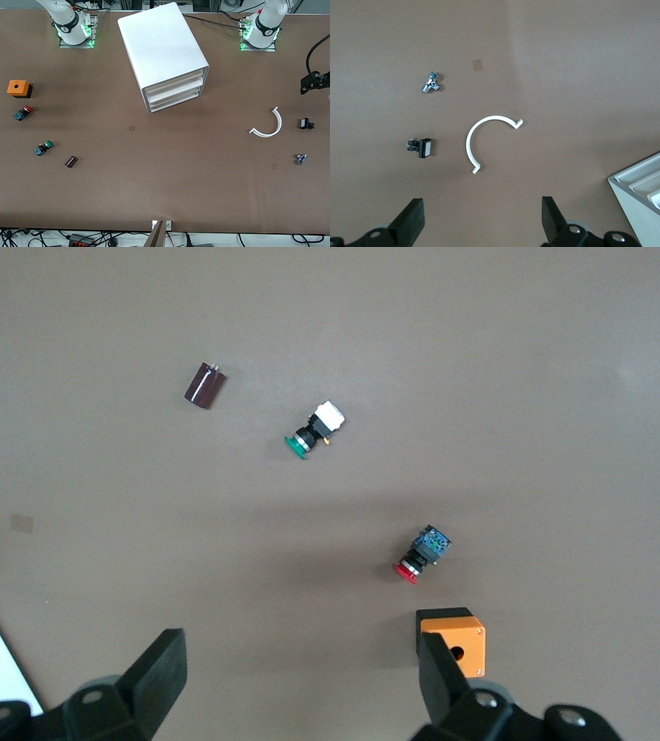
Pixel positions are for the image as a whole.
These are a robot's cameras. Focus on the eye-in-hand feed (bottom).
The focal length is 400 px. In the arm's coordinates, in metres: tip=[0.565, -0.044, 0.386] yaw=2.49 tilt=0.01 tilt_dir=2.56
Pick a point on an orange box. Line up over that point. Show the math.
Orange box: at (454, 636)
Where the gripper would land: (317, 507)
Offset right in the image ≈ 0.176 m
Offset up in the image ≈ -0.165 m
Image right, in the arm's axes = (cos(yaw), sin(yaw)) = (cos(2.49), sin(2.49)) = (-0.795, 0.606)
Image up, in the arm's axes = (-sin(yaw), cos(yaw)) = (-0.606, -0.795)
Move = offset right × image right + offset up × image up = 0.176 × (-0.795, 0.606) + (-0.165) × (-0.606, -0.795) = (-0.040, 0.238) m
Goal = tip + move = (0.565, -0.044) + (-0.040, 0.238) = (0.525, 0.194) m
Length of the move = √((-0.040)² + 0.238²) = 0.241 m
Lined up before the move (within 0.02 m)? 0.241 ≥ 0.02, so no
